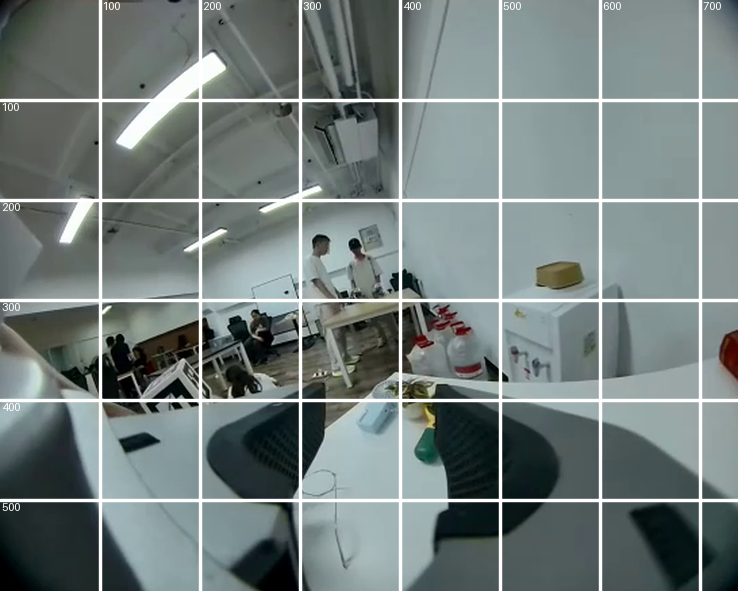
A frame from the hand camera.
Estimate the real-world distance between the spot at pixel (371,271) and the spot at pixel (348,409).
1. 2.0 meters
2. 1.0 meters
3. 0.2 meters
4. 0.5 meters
1
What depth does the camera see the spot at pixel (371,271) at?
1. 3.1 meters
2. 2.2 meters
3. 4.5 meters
1
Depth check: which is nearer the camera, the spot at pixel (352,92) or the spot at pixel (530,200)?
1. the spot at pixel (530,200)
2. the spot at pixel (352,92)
1
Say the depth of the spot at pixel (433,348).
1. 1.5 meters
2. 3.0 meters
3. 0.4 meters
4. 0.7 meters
1
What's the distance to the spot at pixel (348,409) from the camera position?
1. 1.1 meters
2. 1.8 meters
2
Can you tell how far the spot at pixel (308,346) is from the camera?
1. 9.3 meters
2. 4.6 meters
2
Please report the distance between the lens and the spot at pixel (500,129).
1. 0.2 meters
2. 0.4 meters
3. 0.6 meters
3
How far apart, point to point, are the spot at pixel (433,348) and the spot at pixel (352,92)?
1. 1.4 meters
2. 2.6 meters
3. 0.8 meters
2
